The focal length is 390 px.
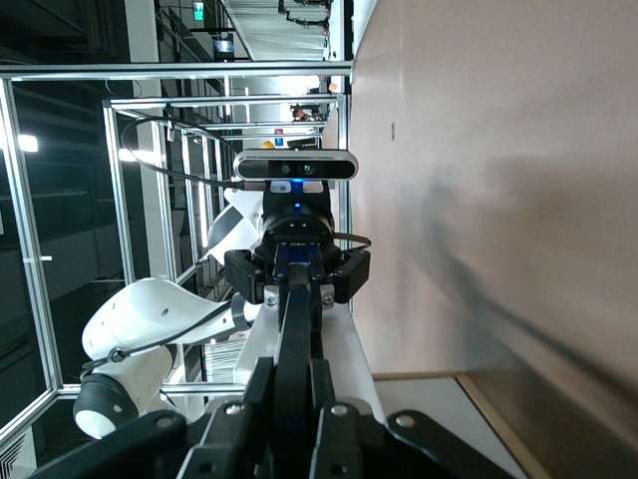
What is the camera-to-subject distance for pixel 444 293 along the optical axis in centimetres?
43.4

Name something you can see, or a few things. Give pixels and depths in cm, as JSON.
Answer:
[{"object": "handle", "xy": [295, 330], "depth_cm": 17.3}]

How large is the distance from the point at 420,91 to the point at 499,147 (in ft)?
0.779

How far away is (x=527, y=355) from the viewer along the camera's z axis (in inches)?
10.41

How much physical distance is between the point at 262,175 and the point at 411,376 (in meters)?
0.235

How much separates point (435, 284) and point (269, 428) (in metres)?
0.367

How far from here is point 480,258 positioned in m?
0.334

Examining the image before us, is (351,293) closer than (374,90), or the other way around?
(351,293)

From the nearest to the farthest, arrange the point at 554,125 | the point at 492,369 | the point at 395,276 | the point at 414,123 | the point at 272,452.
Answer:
the point at 272,452, the point at 554,125, the point at 492,369, the point at 414,123, the point at 395,276

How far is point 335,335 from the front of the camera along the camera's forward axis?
0.233 meters

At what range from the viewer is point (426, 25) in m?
0.463

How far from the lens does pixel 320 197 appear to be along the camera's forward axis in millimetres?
336

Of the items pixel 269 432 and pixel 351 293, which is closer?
pixel 269 432

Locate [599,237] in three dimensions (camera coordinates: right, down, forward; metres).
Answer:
(0.141, -0.002, 0.194)

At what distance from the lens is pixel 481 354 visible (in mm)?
337

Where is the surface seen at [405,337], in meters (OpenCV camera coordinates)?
(0.135, 0.156, 0.623)

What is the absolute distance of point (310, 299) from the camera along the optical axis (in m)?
0.210

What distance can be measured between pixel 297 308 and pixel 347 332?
0.055m
